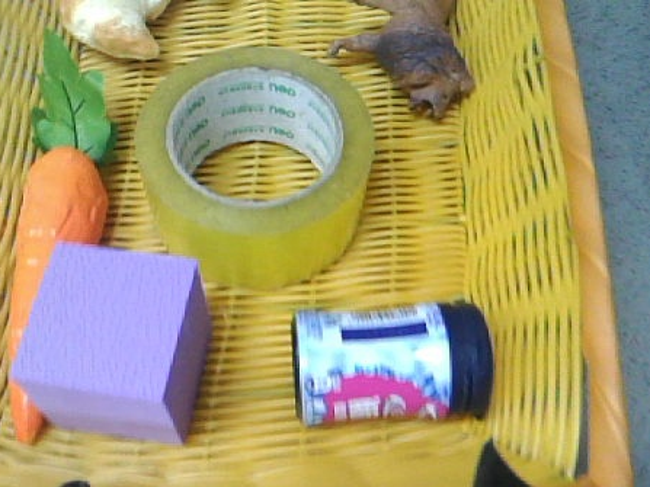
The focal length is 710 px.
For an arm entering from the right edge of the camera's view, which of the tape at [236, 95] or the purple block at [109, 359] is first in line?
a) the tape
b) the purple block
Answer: a
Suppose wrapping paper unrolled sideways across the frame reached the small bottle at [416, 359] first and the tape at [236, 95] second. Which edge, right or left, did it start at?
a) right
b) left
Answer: a
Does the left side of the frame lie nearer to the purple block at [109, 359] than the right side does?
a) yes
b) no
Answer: a
